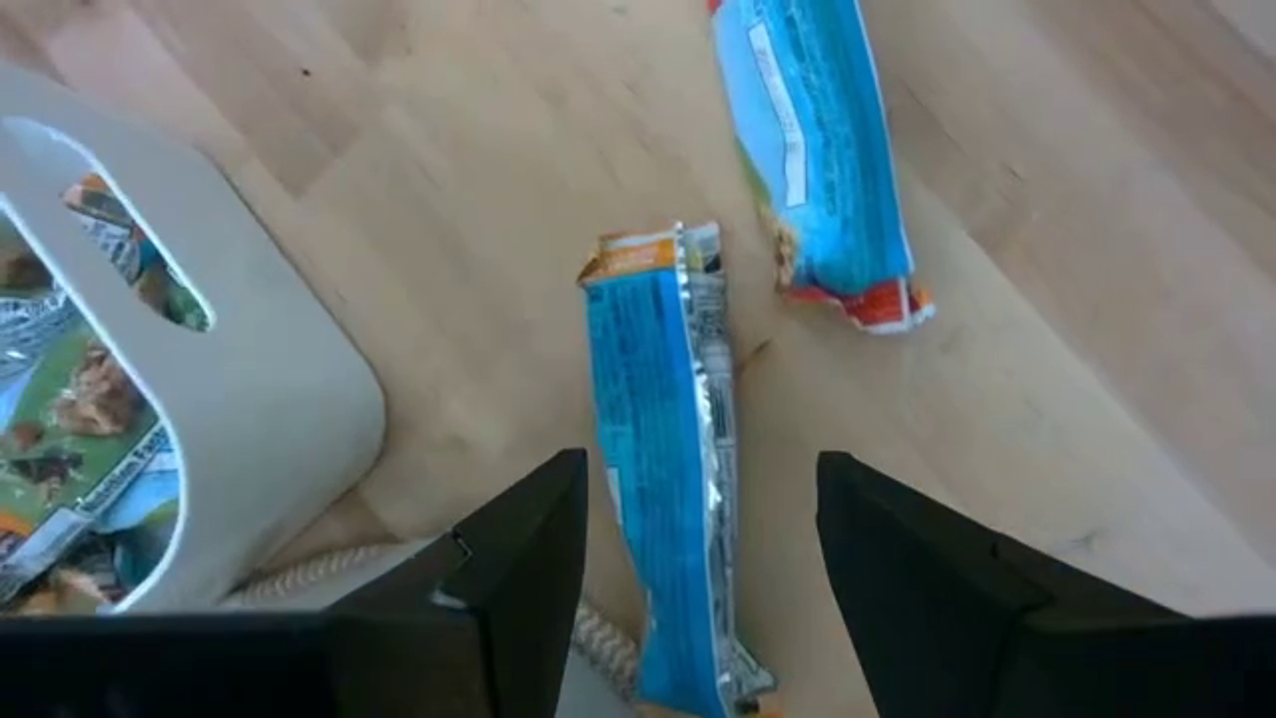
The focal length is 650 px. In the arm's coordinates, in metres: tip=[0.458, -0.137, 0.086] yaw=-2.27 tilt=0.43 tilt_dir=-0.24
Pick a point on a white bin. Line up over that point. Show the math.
White bin: at (260, 387)
Spot straight below the gripper: (724, 450)
Offset right in the picture ≈ -0.095 m
Offset up in the picture ≈ 0.015 m
Picture right, in the arm's axes = (cos(yaw), sin(yaw)) = (cos(-2.27), sin(-2.27)) = (-0.644, -0.765)
Picture up, in the arm's axes = (-sin(yaw), cos(yaw)) = (0.765, -0.644)
Move = offset right · picture right + offset up · picture up = -0.095 · (-0.644, -0.765) + 0.015 · (0.765, -0.644) = (0.073, 0.063) m
Goal = tip + move = (0.458, -0.137) + (0.073, 0.063) = (0.531, -0.074) m
Length of the move = √(0.073² + 0.063²) = 0.096 m
Already lined up (within 0.02 m)? 0.096 ≥ 0.02, so no
